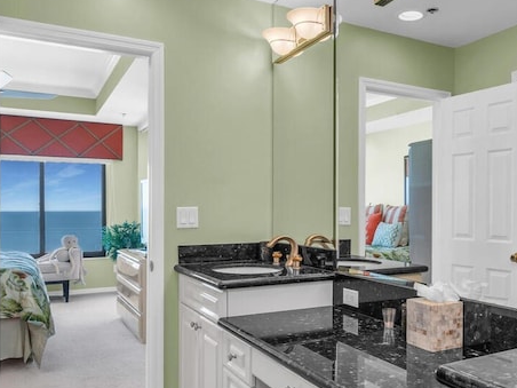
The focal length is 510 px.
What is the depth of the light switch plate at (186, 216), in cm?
289.1
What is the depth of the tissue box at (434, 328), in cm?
160.9
